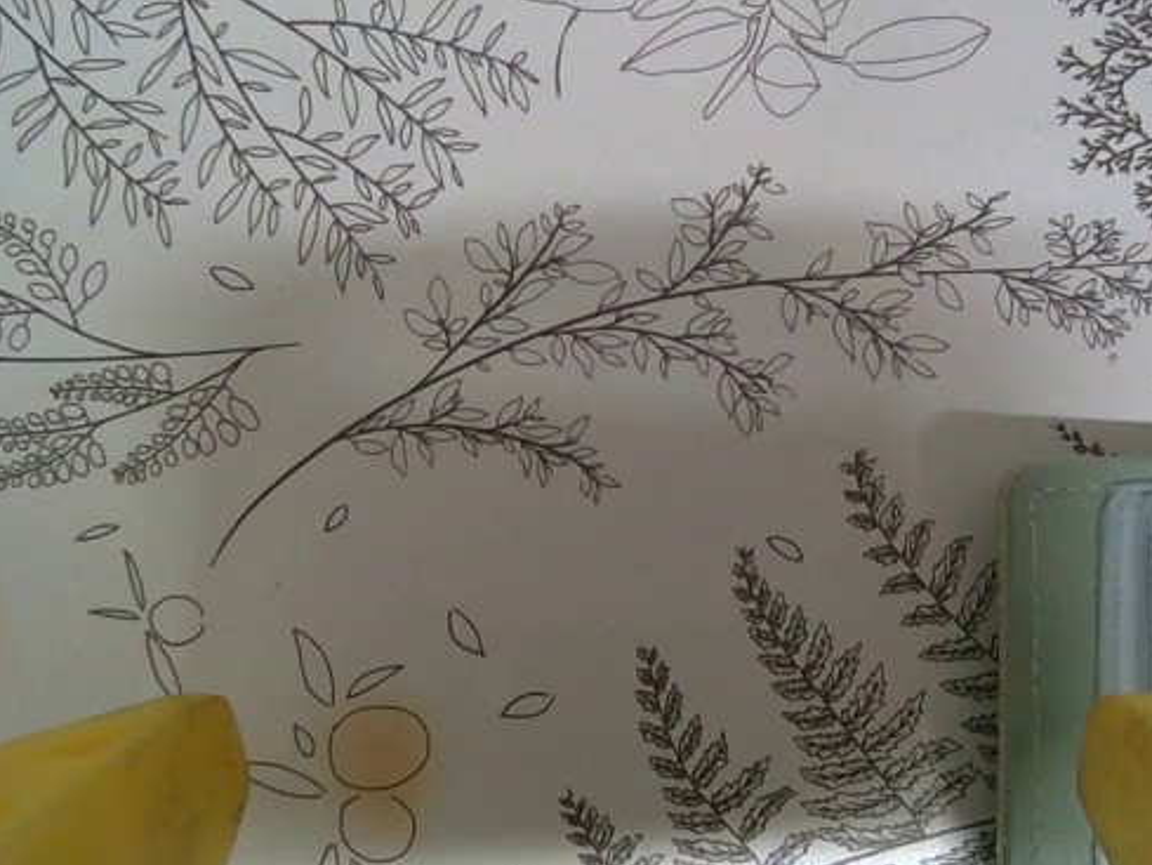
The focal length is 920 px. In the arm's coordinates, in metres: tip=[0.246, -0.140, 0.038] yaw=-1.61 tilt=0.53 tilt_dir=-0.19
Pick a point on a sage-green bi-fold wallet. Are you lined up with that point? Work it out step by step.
Sage-green bi-fold wallet: at (1082, 635)
Going straight down, the gripper lands at: (678, 674)
Error right in the picture: about 0.049 m
Error up in the picture: about 0.006 m
Picture right, in the arm's axes = (cos(yaw), sin(yaw)) = (cos(-1.61), sin(-1.61)) = (-0.039, -0.999)
Picture up, in the arm's axes = (-sin(yaw), cos(yaw)) = (0.999, -0.039)
Move = error right * picture right + error up * picture up = 0.049 * (-0.039, -0.999) + 0.006 * (0.999, -0.039) = (0.004, -0.049) m
Goal = tip + move = (0.246, -0.140) + (0.004, -0.049) = (0.250, -0.189) m
Length of the move = sqrt(0.004^2 + (-0.049)^2) = 0.049 m
Lined up (within 0.02 m)? 0.049 >= 0.02, so no
